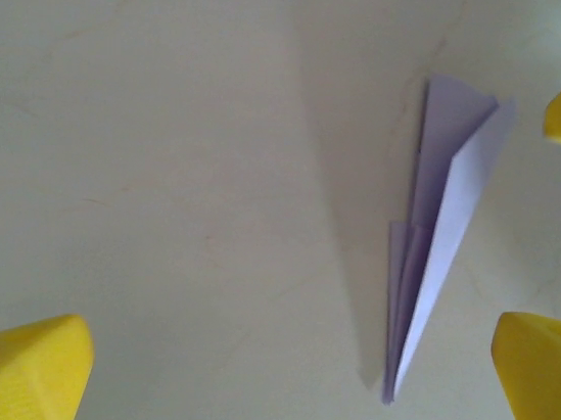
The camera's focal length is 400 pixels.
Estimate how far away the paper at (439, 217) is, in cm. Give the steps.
True span ~ 20.5 cm
Endpoints: (391, 401), (474, 90)
Apparent span = sqrt((474 - 391)**2 + (401 - 90)**2) = 322 px
Depth = focal length * true span / apparent span = 400 * 20.5 / 322 = 25.5 cm
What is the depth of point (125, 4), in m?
0.188
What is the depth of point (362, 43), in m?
0.243
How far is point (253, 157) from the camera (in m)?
0.202
